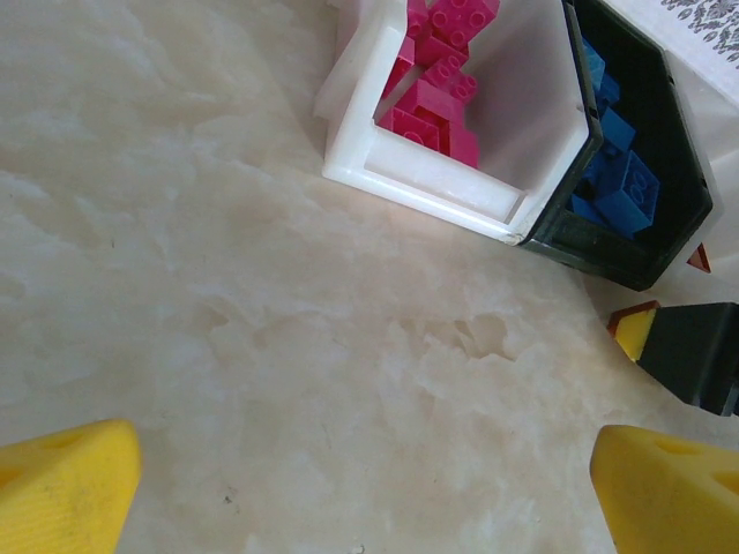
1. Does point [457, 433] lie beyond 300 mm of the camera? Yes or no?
No
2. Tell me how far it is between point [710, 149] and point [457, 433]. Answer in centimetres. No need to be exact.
37 cm
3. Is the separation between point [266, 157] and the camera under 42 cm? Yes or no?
Yes
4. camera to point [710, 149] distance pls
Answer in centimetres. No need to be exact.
40 cm
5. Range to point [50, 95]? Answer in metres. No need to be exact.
0.18 m
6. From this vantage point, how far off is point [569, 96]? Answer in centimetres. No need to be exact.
23 cm
